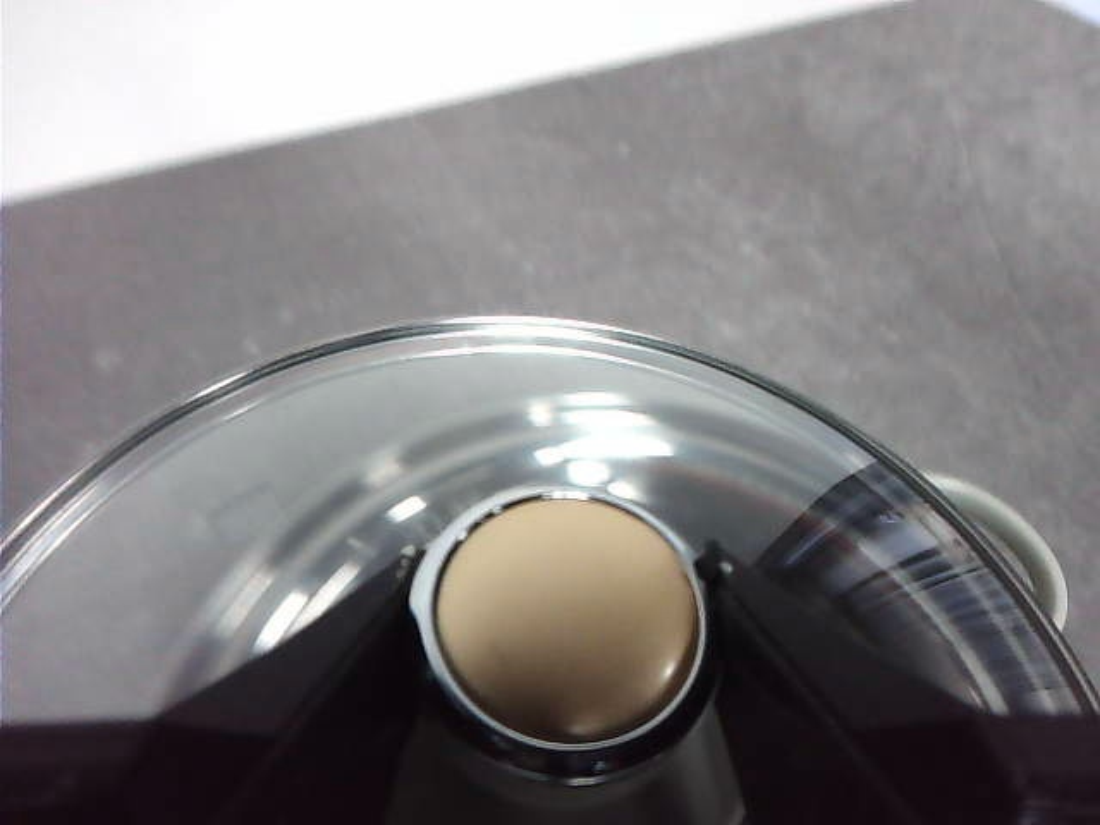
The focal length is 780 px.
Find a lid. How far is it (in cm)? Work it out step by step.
Position in the image: (227, 525)
Edges: (18, 528), (968, 528)
Apparent size = 968 − 18 = 950 px
Physical size ≈ 19.7 cm
Distance = focal length × physical size ÷ apparent size = 780 × 19.7 ÷ 950 = 16.2 cm
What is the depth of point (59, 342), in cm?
46.9
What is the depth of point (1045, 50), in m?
0.73
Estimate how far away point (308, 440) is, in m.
0.18
